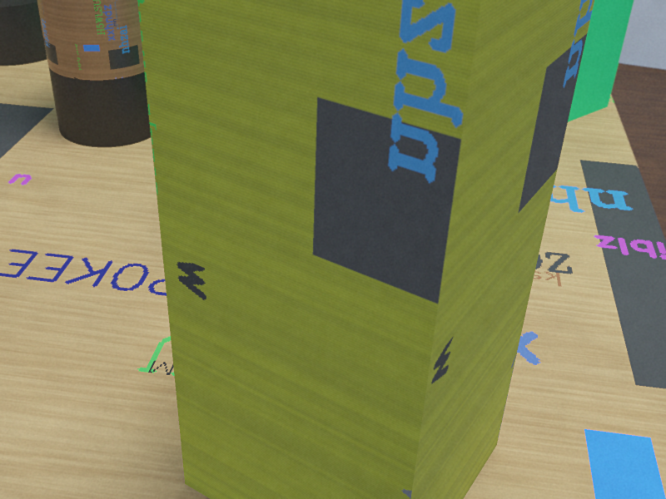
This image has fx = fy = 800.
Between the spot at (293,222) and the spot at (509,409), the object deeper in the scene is the spot at (509,409).
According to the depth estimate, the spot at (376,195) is 0.159 m from the camera.
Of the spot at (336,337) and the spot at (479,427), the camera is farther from the spot at (479,427).
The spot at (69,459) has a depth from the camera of 0.263 m.
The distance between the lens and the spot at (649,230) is 0.397 m.
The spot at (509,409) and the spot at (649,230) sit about 0.157 m from each other.
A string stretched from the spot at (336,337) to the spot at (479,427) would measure 0.078 m.
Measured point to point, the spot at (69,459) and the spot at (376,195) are 0.163 m apart.
